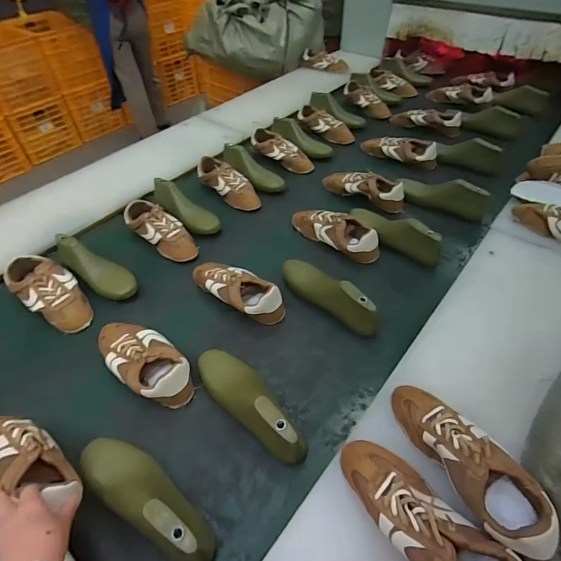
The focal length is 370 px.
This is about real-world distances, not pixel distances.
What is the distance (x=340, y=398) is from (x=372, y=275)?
1.080ft

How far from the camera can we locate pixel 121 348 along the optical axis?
700mm

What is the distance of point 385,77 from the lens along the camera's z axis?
5.260ft

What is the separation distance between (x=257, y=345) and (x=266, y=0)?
5.173 feet

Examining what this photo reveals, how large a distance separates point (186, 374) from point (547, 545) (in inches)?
21.59

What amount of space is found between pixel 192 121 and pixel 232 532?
4.310 ft

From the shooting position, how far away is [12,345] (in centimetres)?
75.0

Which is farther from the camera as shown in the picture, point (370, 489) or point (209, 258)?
point (209, 258)

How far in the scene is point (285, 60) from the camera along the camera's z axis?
1658 millimetres

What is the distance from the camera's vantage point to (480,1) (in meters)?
1.44

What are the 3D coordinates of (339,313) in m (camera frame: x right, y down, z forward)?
(0.120, 0.068, 0.746)

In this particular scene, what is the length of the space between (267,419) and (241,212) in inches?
25.68

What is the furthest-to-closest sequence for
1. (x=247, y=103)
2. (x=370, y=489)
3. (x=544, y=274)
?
(x=247, y=103), (x=544, y=274), (x=370, y=489)

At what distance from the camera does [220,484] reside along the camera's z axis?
0.59 metres

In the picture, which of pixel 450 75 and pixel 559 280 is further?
pixel 450 75

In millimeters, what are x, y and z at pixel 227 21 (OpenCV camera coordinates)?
(-236, -1144, 1615)

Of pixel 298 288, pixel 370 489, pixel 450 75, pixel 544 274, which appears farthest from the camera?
pixel 450 75

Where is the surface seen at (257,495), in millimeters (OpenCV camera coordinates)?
(-35, 333, 565)

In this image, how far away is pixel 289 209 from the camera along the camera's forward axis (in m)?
1.05

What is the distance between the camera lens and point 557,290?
0.86 metres

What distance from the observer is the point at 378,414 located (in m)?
0.62

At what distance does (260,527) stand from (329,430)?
0.588ft

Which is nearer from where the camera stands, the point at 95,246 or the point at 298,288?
the point at 298,288
